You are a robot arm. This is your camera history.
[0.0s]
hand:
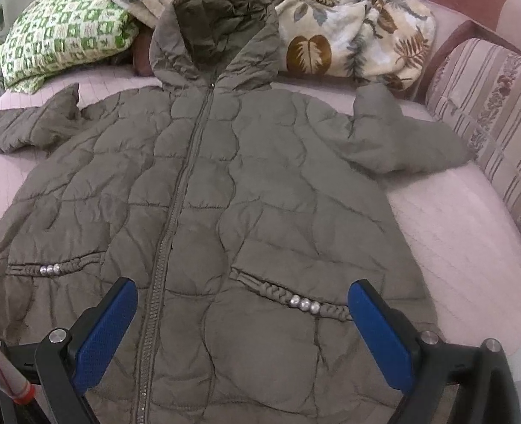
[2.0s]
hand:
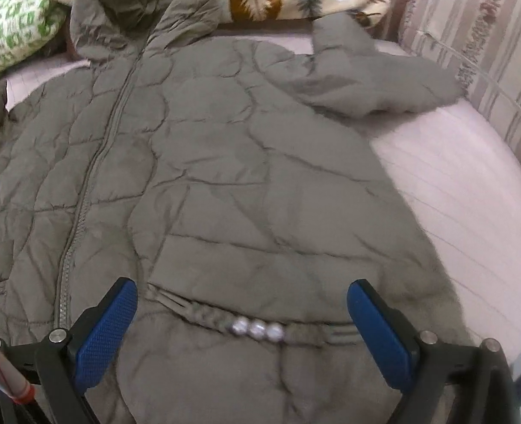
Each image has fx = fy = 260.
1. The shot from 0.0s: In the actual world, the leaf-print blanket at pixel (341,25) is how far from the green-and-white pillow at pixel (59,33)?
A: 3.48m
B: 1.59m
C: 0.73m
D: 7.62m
C
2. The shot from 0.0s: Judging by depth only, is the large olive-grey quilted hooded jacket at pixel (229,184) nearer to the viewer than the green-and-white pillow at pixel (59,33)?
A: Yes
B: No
A
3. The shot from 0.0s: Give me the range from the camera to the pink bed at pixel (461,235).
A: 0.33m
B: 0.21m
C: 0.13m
A
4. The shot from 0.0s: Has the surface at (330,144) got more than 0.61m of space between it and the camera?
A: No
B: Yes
A
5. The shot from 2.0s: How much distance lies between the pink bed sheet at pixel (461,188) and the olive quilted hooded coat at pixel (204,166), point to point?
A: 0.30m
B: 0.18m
A
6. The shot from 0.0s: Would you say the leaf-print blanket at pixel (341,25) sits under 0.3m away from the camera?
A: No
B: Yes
A
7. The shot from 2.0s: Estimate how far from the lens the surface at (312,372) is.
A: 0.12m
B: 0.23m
A
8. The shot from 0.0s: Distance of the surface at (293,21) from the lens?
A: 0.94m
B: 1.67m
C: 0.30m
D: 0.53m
D
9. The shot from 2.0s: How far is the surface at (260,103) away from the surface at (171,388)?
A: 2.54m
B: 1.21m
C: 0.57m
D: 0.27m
D
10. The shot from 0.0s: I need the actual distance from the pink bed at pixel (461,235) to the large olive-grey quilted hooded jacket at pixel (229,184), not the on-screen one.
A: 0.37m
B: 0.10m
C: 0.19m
A
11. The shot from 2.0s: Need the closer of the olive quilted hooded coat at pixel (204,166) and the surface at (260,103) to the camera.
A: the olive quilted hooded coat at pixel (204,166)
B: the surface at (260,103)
A
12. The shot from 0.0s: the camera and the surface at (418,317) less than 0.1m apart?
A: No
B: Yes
A
